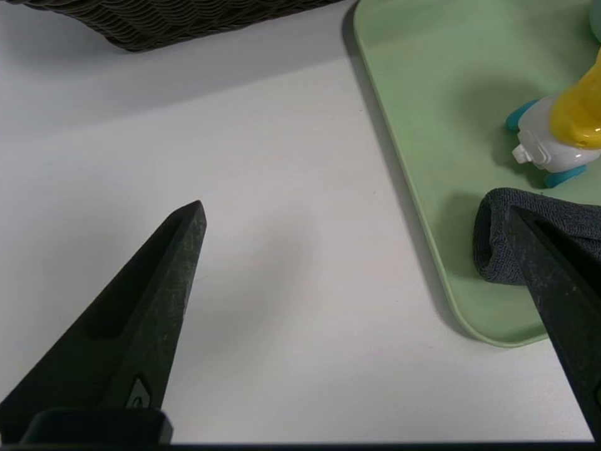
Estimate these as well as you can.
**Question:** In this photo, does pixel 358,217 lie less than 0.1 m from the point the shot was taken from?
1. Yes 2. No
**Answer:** 2. No

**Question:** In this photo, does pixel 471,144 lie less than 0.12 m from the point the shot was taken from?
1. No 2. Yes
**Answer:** 1. No

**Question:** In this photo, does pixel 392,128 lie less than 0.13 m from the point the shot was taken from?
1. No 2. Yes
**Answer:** 1. No

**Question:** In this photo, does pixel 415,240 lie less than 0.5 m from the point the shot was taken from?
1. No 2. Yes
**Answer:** 2. Yes

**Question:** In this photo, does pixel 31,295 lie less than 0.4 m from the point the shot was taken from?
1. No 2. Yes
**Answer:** 2. Yes

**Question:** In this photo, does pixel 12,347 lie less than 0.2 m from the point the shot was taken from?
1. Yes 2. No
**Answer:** 2. No

